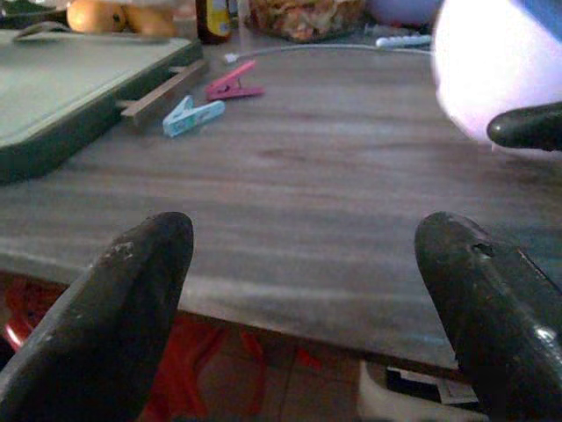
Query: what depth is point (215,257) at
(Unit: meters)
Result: 0.155 meters
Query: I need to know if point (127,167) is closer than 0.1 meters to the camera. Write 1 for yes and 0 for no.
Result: 0
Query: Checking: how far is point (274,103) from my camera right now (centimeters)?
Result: 29.1 centimeters
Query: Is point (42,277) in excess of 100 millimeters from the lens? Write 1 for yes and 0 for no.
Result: 1
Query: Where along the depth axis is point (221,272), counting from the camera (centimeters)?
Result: 14.7 centimeters
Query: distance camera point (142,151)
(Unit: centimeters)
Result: 22.9 centimeters
